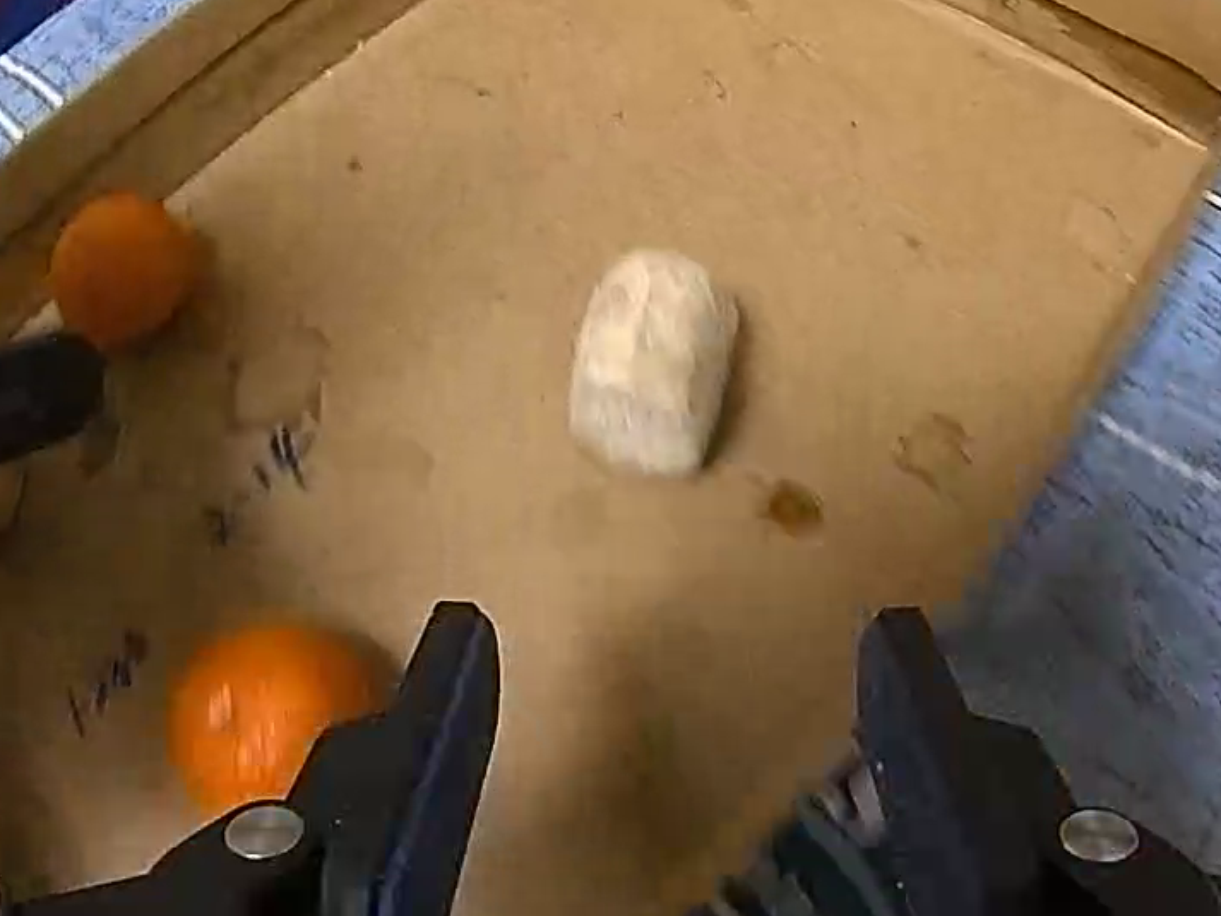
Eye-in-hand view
Estimate the actual length of the pale cut cylinder at pixel (x=653, y=355).
~4 cm.
Tell me if the pale cut cylinder at pixel (x=653, y=355) would slide into a 6 cm opening without touching the sides. Write 1 for yes and 0 for no.
1
Out of the pale cut cylinder at pixel (x=653, y=355) and the orange at pixel (x=262, y=687), which one is the farther away?
The pale cut cylinder.
